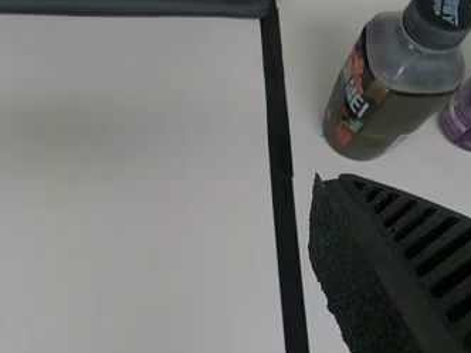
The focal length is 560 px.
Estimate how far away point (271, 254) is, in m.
0.446
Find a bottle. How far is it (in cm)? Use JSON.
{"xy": [403, 71], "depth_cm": 37.2}
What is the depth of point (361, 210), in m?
0.098
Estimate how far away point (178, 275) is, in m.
0.437
